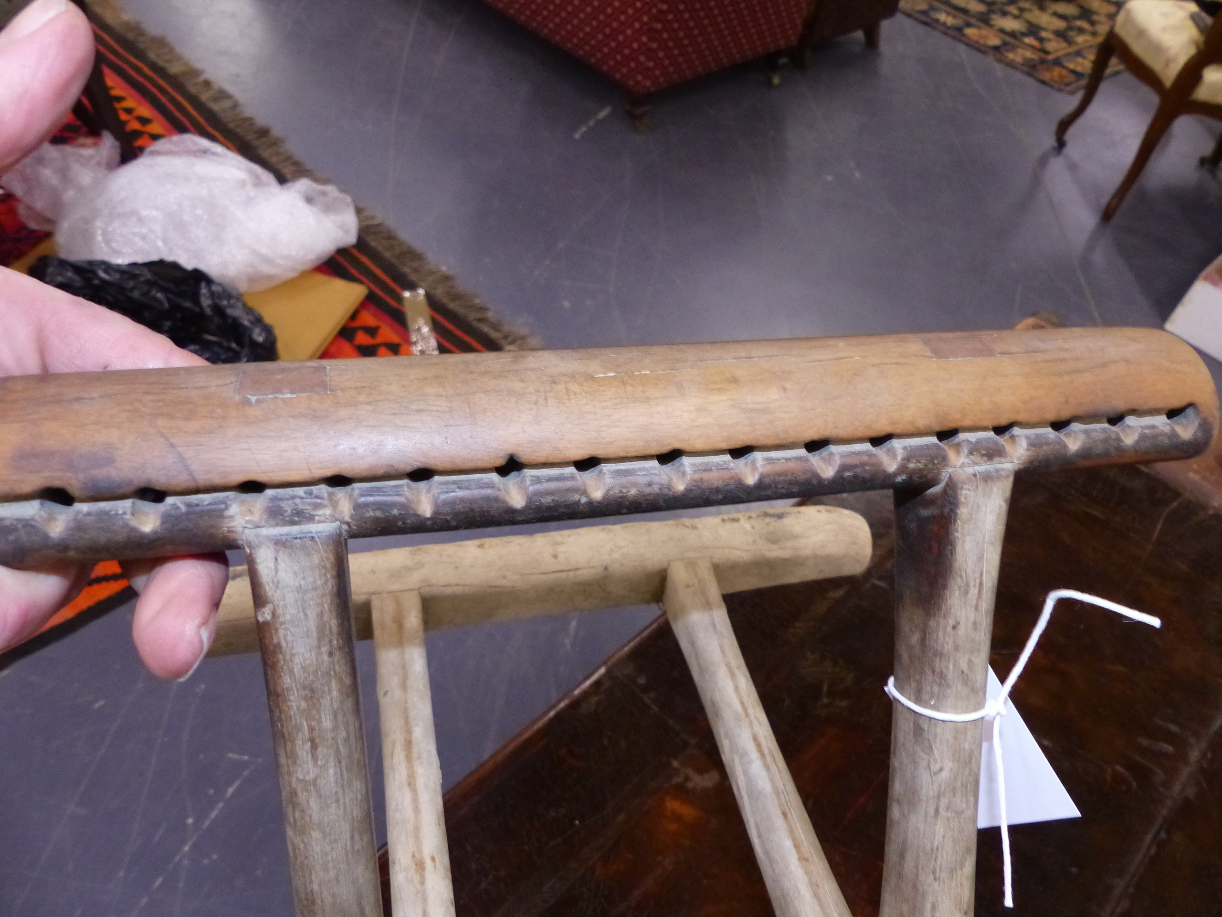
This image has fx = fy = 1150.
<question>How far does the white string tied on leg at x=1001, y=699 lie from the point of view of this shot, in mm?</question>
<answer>277 millimetres</answer>
